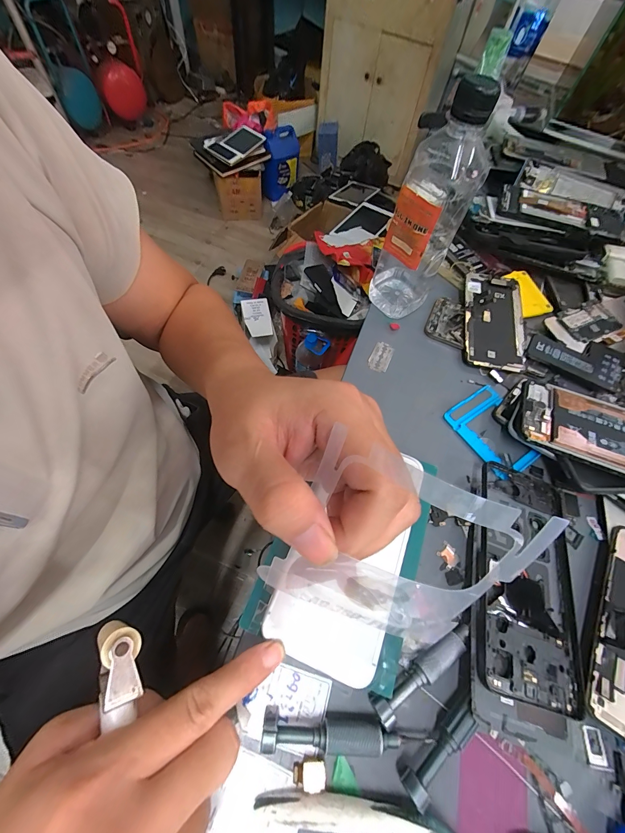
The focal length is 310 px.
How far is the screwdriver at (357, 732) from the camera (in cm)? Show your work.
Edges: (261, 731), (434, 737)
Actual span across the view ≈ 10.5 cm
Apparent span = √((434 - 261)² + (737 - 731)²) = 173 px
Depth = focal length × actual span / apparent span = 310 × 10.5 / 173 = 18.8 cm
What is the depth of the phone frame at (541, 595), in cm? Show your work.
Edges: (527, 474), (527, 704)
Actual span across the view ≈ 17.9 cm
Apparent span = 704 - 474 = 230 px
Depth = focal length × actual span / apparent span = 310 × 17.9 / 230 = 24.1 cm
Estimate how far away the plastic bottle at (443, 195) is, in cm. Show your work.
Edges: (493, 78), (378, 310)
Actual span across the view ≈ 25.1 cm
Apparent span = √((493 - 378)² + (310 - 78)²) = 259 px
Depth = focal length × actual span / apparent span = 310 × 25.1 / 259 = 30.0 cm
